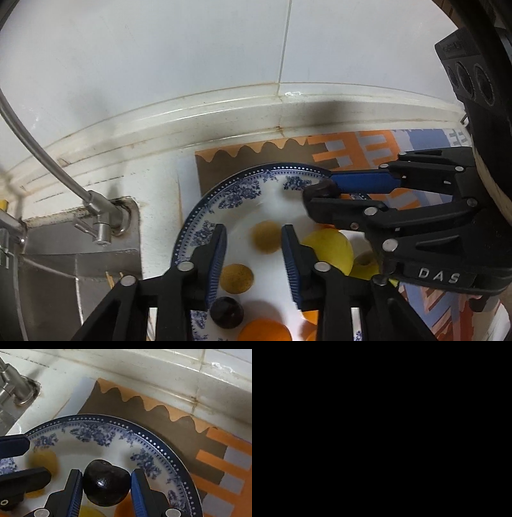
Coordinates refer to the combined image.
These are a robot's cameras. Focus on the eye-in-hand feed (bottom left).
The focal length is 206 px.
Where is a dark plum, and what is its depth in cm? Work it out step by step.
Position in the image: (106, 483)
Edge pixels: (83, 474), (127, 494)
Span in pixels = √((127 - 83)² + (494 - 474)²) = 48 px
Real span ≈ 2.9 cm
Depth = focal length × real span / span in pixels = 206 × 2.9 / 48 = 12.4 cm
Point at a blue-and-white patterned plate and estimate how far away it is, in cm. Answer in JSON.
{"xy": [90, 430], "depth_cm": 19.9}
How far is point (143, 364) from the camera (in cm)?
20.8
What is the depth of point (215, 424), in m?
0.18
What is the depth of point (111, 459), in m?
0.18
